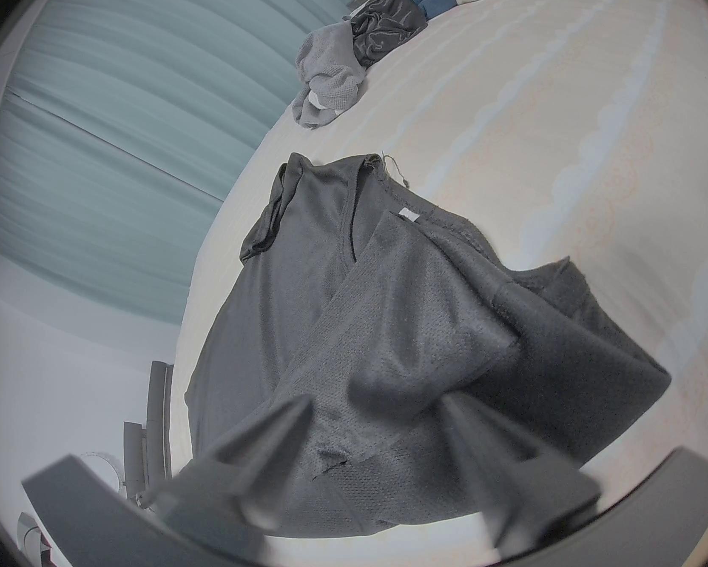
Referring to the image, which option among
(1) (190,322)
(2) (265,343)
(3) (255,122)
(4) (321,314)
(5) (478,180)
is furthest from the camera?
(3) (255,122)

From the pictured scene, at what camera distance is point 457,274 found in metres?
0.101

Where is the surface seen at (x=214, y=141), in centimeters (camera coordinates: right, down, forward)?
(-93.6, -92.7, 117.5)

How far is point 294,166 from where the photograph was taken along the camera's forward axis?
0.864 ft

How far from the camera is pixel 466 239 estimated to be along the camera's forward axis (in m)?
0.097

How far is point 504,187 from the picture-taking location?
9.5cm

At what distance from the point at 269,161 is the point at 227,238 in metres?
0.238

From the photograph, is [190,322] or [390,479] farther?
[190,322]

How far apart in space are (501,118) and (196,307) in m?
0.846

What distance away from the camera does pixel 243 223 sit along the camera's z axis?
0.465m

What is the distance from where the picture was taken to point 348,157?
0.662 ft

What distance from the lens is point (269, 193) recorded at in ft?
1.268

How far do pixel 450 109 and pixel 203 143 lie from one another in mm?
1680

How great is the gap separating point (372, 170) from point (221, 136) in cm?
159.1

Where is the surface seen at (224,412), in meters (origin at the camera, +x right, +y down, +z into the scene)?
(-0.173, 0.168, 0.242)

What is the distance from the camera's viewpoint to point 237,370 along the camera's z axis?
0.241 metres

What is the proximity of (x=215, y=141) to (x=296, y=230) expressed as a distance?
5.075 feet

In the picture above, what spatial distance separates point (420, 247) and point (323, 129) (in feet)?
1.062

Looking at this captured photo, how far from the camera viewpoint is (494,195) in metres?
0.098

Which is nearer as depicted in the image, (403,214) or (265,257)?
(403,214)

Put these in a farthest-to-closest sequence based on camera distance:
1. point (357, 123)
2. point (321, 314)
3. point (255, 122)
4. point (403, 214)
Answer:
point (255, 122) → point (357, 123) → point (321, 314) → point (403, 214)

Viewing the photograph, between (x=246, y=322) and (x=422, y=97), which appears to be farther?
(x=246, y=322)

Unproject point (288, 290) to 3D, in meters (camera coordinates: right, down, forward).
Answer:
(-0.062, 0.007, 0.205)
